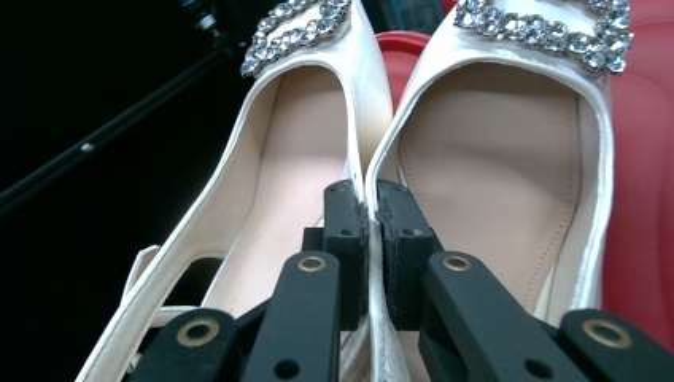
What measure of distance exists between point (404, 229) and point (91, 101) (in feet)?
3.344

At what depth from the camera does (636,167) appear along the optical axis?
0.154 meters

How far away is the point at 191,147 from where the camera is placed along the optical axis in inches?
43.27

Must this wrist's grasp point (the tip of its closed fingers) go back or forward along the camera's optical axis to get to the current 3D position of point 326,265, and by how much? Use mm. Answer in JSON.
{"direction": "back", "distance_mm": 43}

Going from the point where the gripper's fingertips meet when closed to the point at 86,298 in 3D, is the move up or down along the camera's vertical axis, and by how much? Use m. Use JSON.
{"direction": "down", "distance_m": 0.285}

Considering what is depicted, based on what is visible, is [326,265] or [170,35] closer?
[326,265]

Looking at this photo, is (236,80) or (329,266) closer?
(329,266)

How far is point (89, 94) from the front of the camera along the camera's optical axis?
0.847m

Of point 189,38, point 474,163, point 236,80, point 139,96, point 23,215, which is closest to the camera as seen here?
point 474,163

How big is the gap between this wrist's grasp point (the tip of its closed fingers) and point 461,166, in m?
0.078

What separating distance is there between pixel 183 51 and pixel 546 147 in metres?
1.097

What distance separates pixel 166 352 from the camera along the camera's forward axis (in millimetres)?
53

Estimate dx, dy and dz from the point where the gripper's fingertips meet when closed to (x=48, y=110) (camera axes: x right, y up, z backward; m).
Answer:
(-0.668, 0.190, -0.674)

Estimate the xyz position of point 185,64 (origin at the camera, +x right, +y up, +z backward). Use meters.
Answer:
(-0.452, 0.378, -1.031)

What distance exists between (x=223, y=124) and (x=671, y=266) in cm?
118.9

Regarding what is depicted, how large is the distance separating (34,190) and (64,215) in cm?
9.9

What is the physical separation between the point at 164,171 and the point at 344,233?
108.8cm

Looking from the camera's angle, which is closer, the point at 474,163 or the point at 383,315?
the point at 383,315

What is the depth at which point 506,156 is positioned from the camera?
16.5 cm

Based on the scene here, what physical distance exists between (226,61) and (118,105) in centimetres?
38.4

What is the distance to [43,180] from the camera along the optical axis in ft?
2.543

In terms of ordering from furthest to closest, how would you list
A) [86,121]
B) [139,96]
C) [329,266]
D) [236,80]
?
1. [236,80]
2. [139,96]
3. [86,121]
4. [329,266]

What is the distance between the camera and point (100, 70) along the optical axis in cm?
85.8

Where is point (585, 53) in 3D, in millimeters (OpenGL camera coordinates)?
(83, 45, -113)

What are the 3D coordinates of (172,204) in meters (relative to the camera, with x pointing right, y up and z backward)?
(-0.511, -0.044, -1.075)

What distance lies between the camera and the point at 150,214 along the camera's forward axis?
1.023m

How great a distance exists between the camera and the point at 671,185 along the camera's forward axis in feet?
0.478
